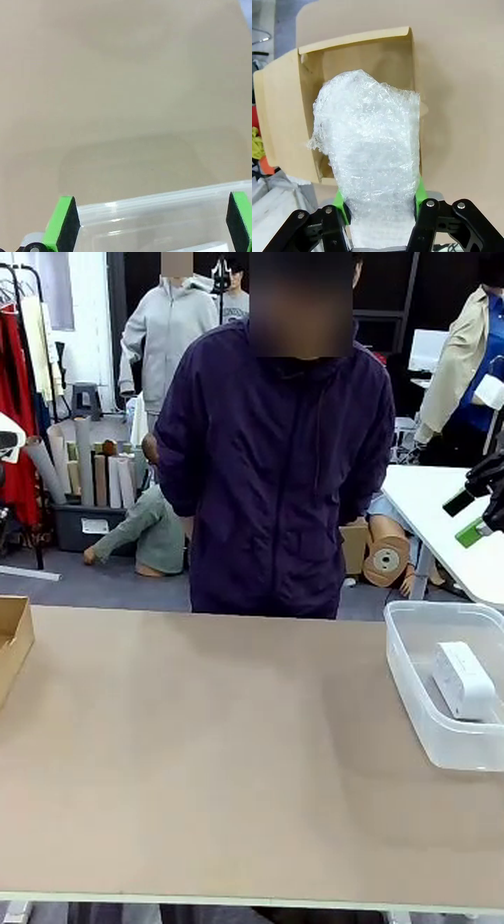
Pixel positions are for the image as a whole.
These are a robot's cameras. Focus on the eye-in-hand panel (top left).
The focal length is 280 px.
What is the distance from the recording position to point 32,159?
19.32 inches

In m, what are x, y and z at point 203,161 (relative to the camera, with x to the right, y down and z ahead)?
(0.135, 0.061, 0.480)

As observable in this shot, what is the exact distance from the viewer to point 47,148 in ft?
1.626

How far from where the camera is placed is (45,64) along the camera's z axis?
1.784 ft

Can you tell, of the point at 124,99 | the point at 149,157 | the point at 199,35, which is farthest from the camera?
the point at 199,35

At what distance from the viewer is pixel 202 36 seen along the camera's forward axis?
55.2cm

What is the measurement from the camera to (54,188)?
1.559 ft

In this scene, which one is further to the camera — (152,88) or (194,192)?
(152,88)

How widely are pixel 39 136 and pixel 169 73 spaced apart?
0.269 m

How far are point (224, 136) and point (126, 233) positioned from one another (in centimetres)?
24.2

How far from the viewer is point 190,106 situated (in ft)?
1.672

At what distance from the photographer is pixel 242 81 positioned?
52.1 cm

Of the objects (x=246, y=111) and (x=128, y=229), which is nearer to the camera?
(x=128, y=229)

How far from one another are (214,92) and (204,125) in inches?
2.73

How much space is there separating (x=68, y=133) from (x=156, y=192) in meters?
0.186

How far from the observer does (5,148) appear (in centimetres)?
49.8

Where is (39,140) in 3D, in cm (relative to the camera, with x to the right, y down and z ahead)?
(-15.7, 2.7, 50.0)
